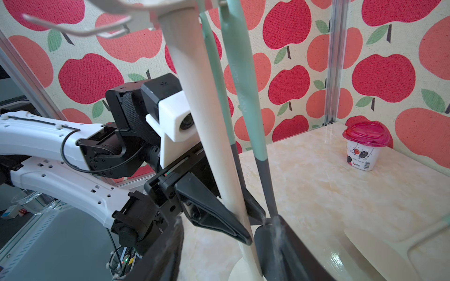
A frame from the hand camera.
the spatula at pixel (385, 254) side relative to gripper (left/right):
right
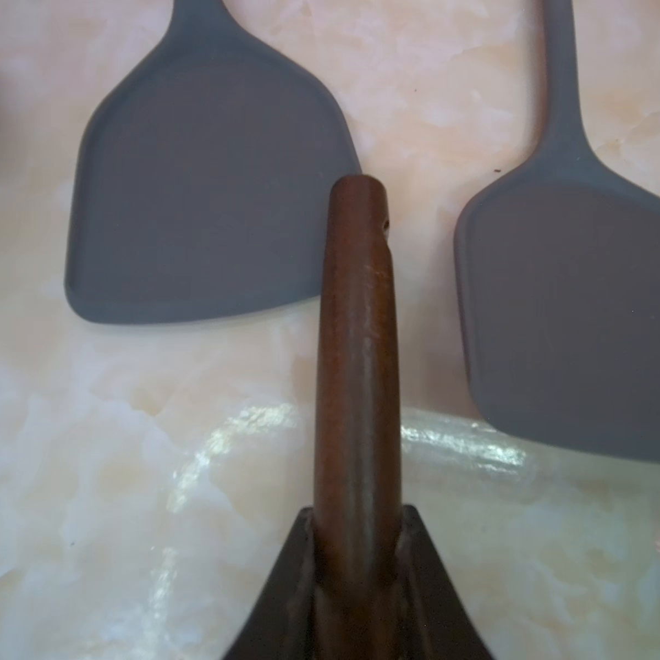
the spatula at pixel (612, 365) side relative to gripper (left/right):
right
